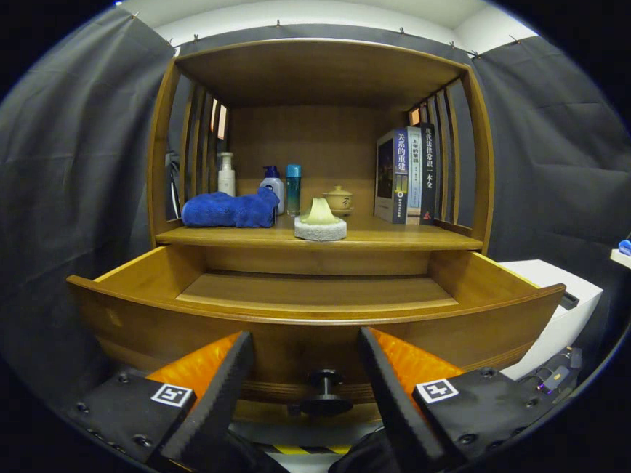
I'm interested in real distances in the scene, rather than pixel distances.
Give an estimate of the distance between point (272, 188) and point (151, 218). Answer: 34.3 cm
Length of the straight line joining point (142, 356) and point (390, 221)? Answer: 52.2 cm
Which one is more in the foreground, point (364, 73) or point (272, 188)? Answer: point (364, 73)
How far back from the lens is point (390, 221)? Answer: 50.7 cm
what is the distance from camera to point (266, 190) minus the distance to point (151, 218) Answer: 18.6 cm
Between point (318, 115) and point (142, 356), which is further from where the shot was taken? Answer: point (318, 115)
